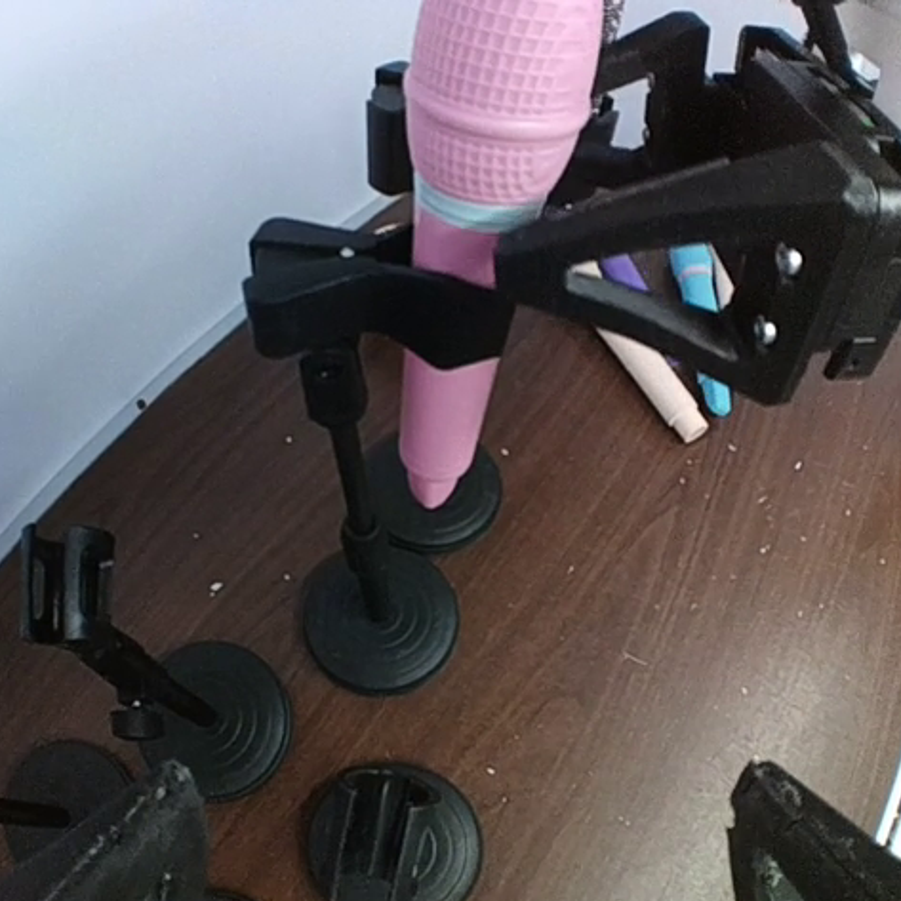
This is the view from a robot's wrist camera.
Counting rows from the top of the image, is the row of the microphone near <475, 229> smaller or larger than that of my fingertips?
Smaller

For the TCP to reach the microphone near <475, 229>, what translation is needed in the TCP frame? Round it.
Right by 0.00 meters, up by 0.08 meters, forward by 0.11 meters

